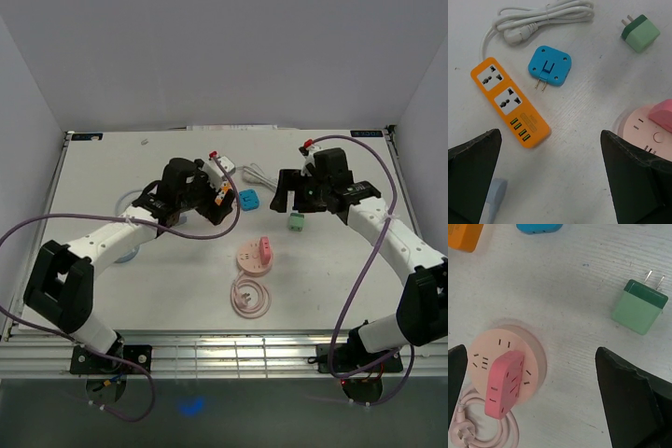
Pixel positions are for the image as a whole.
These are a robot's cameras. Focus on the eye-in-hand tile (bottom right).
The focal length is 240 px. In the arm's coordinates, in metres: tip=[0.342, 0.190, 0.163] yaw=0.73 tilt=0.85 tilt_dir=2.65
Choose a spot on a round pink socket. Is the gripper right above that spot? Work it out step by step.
Round pink socket: at (536, 351)
Where the gripper would land: (580, 327)
Offset right in the picture ~ -0.049 m
Offset up in the picture ~ -0.029 m
Picture right, in the arm's axes = (cos(yaw), sin(yaw)) = (cos(0.73), sin(0.73)) = (0.745, 0.667)
Picture up, in the arm's axes = (-sin(yaw), cos(yaw)) = (-0.667, 0.745)
Move = offset right * picture right + offset up * picture up = -0.049 * (0.745, 0.667) + (-0.029) * (-0.667, 0.745) = (-0.017, -0.054) m
Goal = tip + move = (0.342, 0.190) + (-0.017, -0.054) = (0.325, 0.136) m
Distance to move = sqrt((-0.017)**2 + (-0.054)**2) = 0.057 m
Lined up (within 0.02 m)? 0.057 >= 0.02, so no
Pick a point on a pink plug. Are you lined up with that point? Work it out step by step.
Pink plug: at (505, 383)
Where the gripper would land: (580, 327)
Offset right in the picture ~ -0.057 m
Offset up in the picture ~ -0.050 m
Picture right, in the arm's axes = (cos(yaw), sin(yaw)) = (cos(0.73), sin(0.73)) = (0.745, 0.667)
Picture up, in the arm's axes = (-sin(yaw), cos(yaw)) = (-0.667, 0.745)
Move = offset right * picture right + offset up * picture up = -0.057 * (0.745, 0.667) + (-0.050) * (-0.667, 0.745) = (-0.009, -0.075) m
Goal = tip + move = (0.342, 0.190) + (-0.009, -0.075) = (0.333, 0.115) m
Distance to move = sqrt((-0.009)**2 + (-0.075)**2) = 0.076 m
Lined up (within 0.02 m)? 0.076 >= 0.02, so no
